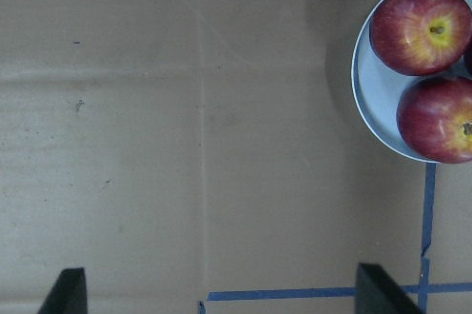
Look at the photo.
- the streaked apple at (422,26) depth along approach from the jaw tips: 20.6 centimetres
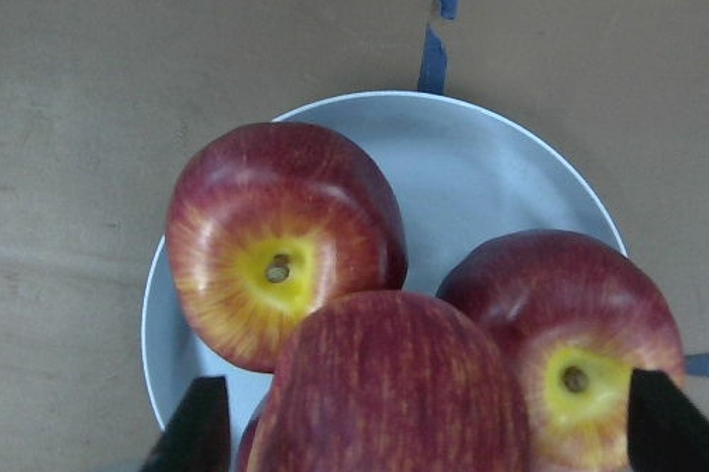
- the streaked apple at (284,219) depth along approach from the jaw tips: 2.3 centimetres
